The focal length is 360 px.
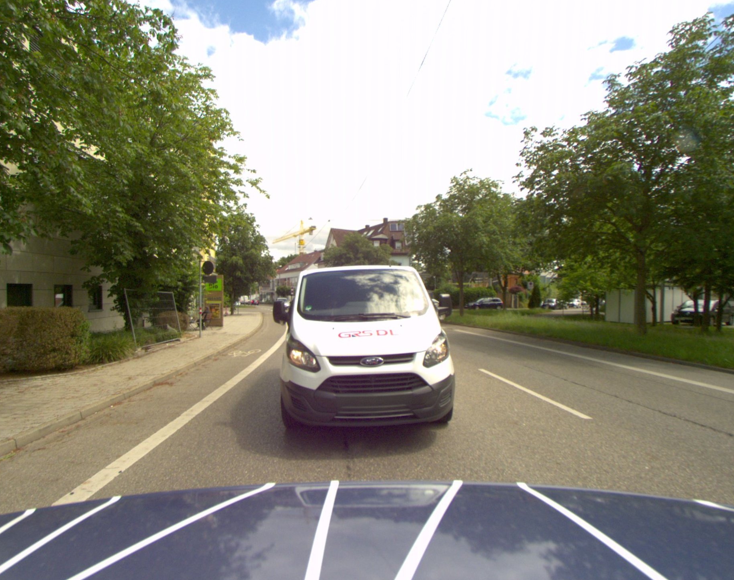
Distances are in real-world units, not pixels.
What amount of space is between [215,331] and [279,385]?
1670cm

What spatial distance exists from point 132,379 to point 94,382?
73 cm

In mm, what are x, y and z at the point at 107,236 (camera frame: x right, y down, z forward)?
(-5810, -1203, 7727)

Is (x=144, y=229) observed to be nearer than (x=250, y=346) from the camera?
Yes

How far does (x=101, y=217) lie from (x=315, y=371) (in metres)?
6.95

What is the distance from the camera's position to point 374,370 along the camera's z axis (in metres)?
3.41

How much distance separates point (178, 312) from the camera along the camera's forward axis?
16.0m

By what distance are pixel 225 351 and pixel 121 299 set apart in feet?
11.7

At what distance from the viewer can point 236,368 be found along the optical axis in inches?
353

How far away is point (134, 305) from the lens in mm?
10848

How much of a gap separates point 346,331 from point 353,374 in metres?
0.69

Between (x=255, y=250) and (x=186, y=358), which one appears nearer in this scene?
(x=186, y=358)

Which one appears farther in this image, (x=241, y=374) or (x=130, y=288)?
(x=130, y=288)

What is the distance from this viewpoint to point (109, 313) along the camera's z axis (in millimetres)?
10991

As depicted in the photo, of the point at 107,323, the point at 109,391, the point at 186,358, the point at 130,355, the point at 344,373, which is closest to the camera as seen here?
the point at 344,373

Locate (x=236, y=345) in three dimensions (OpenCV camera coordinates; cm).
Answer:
(-480, 206, 1304)

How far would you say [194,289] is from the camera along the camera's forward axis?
1603 cm

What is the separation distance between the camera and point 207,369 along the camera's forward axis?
9001mm

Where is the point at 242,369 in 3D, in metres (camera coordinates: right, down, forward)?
(-3.08, 1.97, 8.73)

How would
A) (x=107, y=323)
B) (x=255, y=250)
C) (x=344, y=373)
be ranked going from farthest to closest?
(x=255, y=250), (x=107, y=323), (x=344, y=373)

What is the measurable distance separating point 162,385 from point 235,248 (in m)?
30.3

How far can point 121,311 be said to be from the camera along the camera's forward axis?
11.1 meters

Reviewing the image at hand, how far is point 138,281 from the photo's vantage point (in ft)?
33.1
